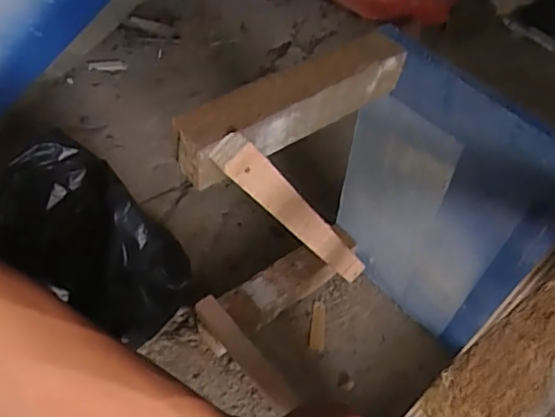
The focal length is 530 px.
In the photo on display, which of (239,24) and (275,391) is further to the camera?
(239,24)

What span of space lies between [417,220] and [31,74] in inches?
22.05

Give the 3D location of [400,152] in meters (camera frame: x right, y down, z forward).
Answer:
(0.115, -0.052, 0.497)

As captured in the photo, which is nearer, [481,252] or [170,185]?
[481,252]

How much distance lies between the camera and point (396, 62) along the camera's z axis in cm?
43.9

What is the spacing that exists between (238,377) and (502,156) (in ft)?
1.09

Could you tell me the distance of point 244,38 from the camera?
3.233 ft

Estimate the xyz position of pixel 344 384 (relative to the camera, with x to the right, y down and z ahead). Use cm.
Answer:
(6.8, 17.9, 54.2)

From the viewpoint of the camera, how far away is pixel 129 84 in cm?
87.8

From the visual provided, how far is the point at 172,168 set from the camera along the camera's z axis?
0.74 meters

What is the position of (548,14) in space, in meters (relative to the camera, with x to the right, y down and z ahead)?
(0.568, -0.405, 1.102)

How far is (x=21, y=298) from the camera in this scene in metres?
0.29

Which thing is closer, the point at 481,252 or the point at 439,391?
the point at 439,391

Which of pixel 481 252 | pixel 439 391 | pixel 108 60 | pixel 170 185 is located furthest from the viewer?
pixel 108 60

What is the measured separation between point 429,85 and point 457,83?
2.7 centimetres

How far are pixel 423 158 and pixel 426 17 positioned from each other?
0.67 m

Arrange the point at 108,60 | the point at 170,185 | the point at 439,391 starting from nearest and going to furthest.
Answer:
1. the point at 439,391
2. the point at 170,185
3. the point at 108,60

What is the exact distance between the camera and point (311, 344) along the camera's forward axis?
57.2 centimetres

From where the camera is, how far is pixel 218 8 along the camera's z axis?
1.01 metres

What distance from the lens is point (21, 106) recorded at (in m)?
0.73

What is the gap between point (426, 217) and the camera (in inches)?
20.08

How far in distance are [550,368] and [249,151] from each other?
0.691 feet

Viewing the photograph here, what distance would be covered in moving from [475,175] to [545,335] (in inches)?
7.94
